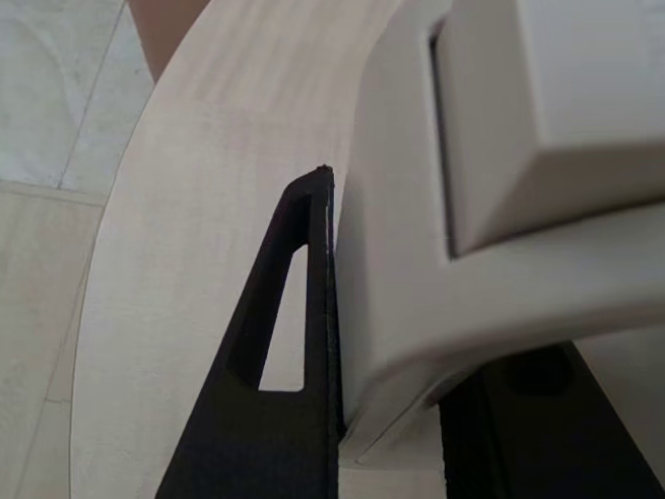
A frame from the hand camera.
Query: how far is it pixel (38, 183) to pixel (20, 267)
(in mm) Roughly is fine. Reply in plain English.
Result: Somewhere around 145 mm.
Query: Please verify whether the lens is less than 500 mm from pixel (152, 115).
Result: Yep.
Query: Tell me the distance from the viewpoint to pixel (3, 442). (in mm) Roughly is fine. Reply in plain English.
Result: Roughly 941 mm.
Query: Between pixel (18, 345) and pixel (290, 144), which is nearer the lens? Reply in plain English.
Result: Pixel (290, 144) is nearer.
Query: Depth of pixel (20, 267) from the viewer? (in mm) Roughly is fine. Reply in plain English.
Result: About 1026 mm.
